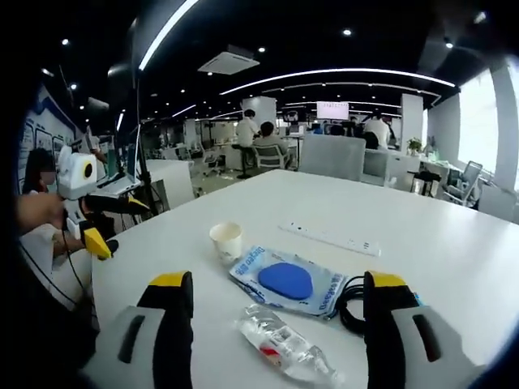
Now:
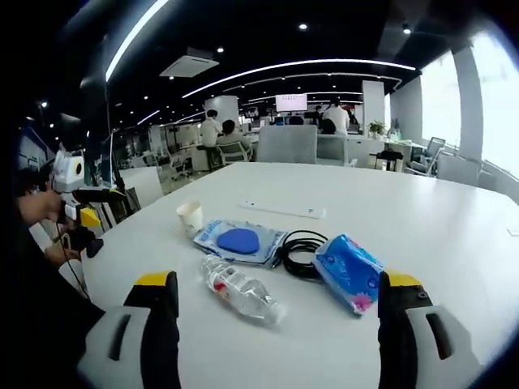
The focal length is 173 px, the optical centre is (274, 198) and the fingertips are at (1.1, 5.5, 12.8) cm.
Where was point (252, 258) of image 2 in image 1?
[304, 306]
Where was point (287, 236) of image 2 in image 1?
[347, 282]
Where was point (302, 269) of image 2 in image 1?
[363, 325]
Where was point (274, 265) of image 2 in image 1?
[329, 317]
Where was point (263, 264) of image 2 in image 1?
[317, 316]
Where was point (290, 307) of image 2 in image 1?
[348, 372]
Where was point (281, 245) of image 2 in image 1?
[340, 294]
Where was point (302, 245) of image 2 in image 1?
[360, 294]
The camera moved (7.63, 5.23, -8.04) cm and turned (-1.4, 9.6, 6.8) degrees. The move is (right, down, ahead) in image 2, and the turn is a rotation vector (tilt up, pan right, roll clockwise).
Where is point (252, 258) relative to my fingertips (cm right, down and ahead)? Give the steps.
Same point in image 1: (304, 306)
Lens distortion: too large to triangulate
Estimated depth ≈ 34.4 cm
Right of the camera ≈ -4.7 cm
Down from the camera ≈ 12.5 cm
From the fingertips = (right, down, depth) - fingertips = (-4.7, 12.5, 34.4) - (1.1, 5.5, 12.8) = (-5.8, 7.0, 21.6) cm
Is that point where the fingertips would close? no
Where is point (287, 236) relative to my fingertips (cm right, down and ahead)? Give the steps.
Same point in image 1: (347, 282)
Lens distortion: too large to triangulate
Estimated depth ≈ 38.3 cm
Right of the camera ≈ 2.8 cm
Down from the camera ≈ 8.6 cm
From the fingertips = (right, down, depth) - fingertips = (2.8, 8.6, 38.3) - (1.1, 5.5, 12.8) = (1.7, 3.1, 25.5) cm
Is that point where the fingertips would close? no
